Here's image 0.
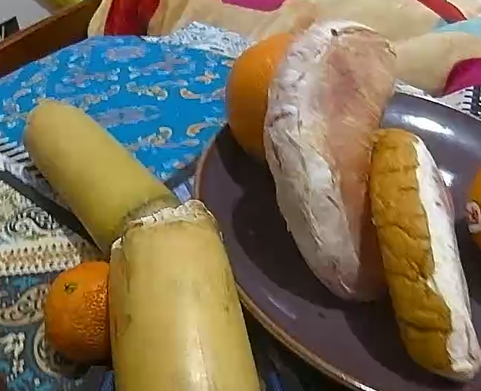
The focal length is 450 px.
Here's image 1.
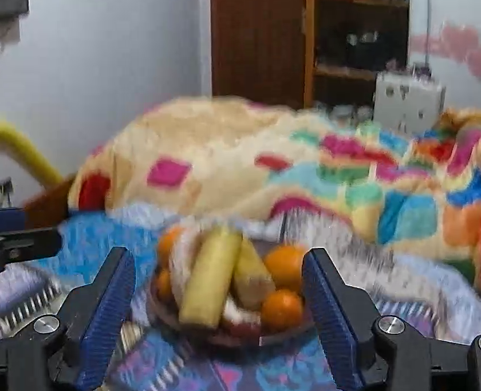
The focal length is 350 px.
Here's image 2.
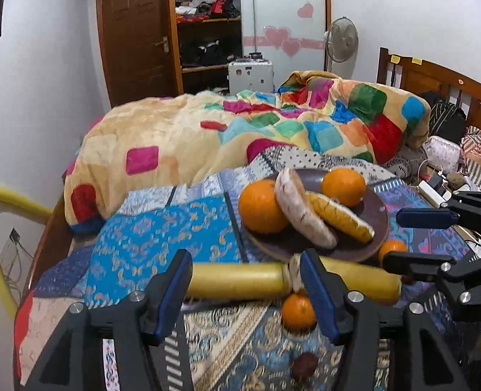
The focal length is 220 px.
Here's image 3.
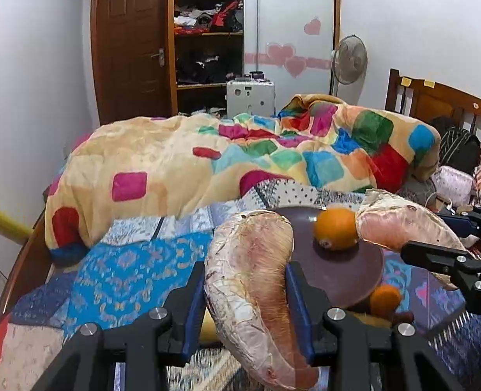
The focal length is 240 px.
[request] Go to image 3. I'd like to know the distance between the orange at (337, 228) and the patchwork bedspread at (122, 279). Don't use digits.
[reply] twenty-eight centimetres
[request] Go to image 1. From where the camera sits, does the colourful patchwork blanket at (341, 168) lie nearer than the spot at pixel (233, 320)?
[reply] no
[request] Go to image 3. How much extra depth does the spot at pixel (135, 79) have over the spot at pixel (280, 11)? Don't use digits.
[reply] fifty-five centimetres
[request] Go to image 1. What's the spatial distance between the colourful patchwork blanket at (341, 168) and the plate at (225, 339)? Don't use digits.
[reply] sixty-two centimetres
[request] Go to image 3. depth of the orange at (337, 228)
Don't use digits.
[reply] twenty-seven centimetres
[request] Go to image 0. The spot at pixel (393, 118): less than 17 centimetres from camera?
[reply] no
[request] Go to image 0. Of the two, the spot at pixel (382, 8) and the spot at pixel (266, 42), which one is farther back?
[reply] the spot at pixel (382, 8)
